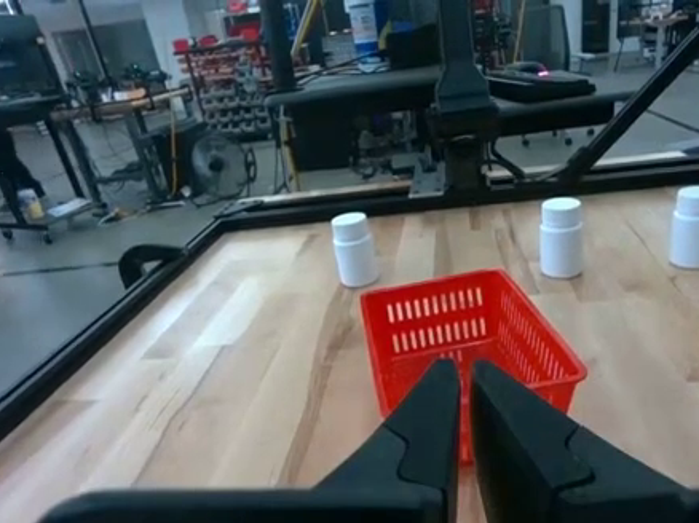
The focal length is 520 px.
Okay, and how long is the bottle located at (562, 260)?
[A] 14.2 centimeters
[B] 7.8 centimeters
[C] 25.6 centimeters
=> B
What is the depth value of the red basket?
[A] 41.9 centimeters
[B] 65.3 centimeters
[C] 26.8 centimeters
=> A
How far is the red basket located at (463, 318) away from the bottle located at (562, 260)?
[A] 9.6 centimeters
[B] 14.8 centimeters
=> B
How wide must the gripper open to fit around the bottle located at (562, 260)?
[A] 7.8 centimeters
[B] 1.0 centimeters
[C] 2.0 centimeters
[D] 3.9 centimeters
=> D
